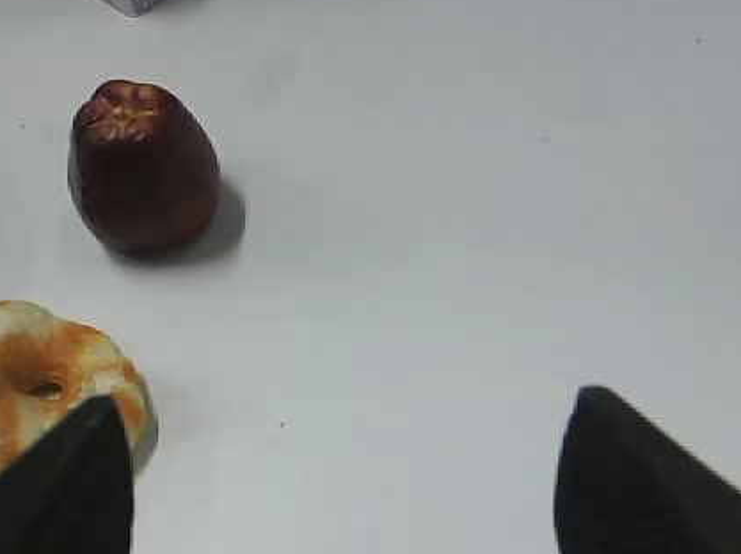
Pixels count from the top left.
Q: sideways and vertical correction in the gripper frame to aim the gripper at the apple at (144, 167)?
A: 8.4 cm left, then 4.0 cm down
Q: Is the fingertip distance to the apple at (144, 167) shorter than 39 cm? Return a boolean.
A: True
